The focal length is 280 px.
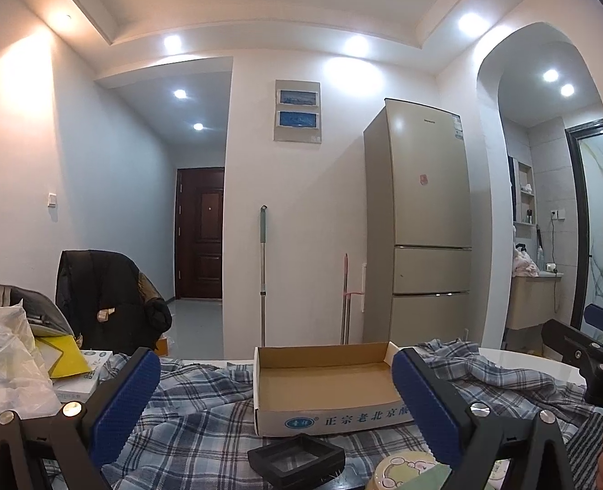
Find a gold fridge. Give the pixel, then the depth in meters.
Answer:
(427, 225), 1.379 meters

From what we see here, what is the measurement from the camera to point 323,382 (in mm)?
393

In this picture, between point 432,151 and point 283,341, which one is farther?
point 283,341

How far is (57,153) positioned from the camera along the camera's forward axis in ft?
4.450

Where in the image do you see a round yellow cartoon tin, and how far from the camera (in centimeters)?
(395,489), 13.5 centimeters

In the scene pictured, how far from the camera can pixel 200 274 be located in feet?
13.989

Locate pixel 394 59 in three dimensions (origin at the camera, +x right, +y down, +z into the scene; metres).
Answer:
(0.791, -1.527, 1.827)

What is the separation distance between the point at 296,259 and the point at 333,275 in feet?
0.883

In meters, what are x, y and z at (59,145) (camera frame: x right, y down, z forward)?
(-1.719, -0.790, 1.361)

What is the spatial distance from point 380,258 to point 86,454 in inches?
63.86

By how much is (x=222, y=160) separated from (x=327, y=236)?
3.199 metres

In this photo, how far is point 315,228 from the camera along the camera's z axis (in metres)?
1.814

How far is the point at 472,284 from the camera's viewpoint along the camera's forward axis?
1688 mm

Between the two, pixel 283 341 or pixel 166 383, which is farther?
pixel 283 341

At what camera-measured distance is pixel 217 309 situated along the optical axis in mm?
3671

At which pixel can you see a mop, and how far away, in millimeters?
[263,271], 1755 millimeters

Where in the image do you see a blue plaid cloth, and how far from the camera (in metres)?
(195, 421), 0.260 metres

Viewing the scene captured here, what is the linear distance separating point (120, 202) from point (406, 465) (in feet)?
10.128

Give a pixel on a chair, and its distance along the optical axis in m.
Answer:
(105, 298), 1.161 m

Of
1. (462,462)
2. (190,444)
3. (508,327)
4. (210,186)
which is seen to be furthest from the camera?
(210,186)

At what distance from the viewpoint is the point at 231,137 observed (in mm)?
1761

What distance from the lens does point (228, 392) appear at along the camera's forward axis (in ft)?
1.128

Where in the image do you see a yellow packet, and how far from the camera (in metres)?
(64, 355), 0.305 metres
